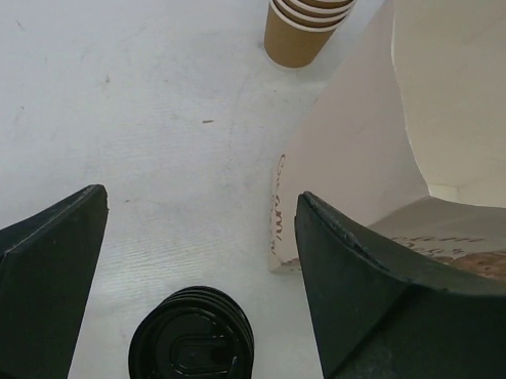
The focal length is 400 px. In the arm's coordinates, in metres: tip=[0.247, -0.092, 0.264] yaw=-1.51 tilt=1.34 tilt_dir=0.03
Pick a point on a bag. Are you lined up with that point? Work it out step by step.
Bag: at (462, 84)
Where the gripper would land, going straight down: (183, 286)
Offset right in the image ≈ 0.182 m
Offset up in the image ≈ 0.112 m
Image right, in the arm's axes = (cos(yaw), sin(yaw)) = (cos(-1.51), sin(-1.51)) = (0.061, -0.998)
Image up, in the arm's axes = (-sin(yaw), cos(yaw)) = (0.998, 0.061)
Move = offset right · image right + offset up · image up = 0.182 · (0.061, -0.998) + 0.112 · (0.998, 0.061) = (0.123, -0.175) m
New position = tip + move = (0.247, -0.092) + (0.123, -0.175) = (0.370, -0.267) m
Length of the move = √(0.123² + (-0.175)²) = 0.214 m
Lined up (within 0.02 m)? 0.214 ≥ 0.02, so no
